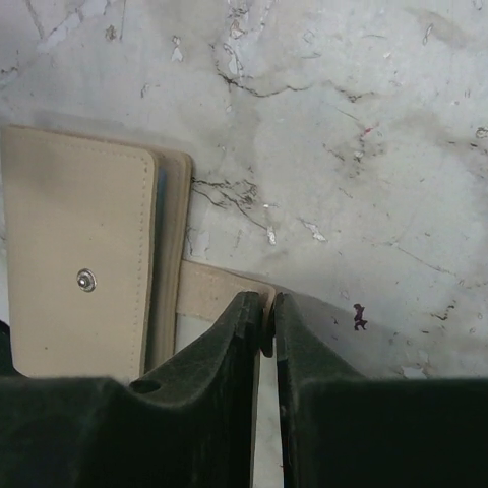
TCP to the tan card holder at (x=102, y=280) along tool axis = 1.4 cm.
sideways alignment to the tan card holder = Left by 6.2 cm.
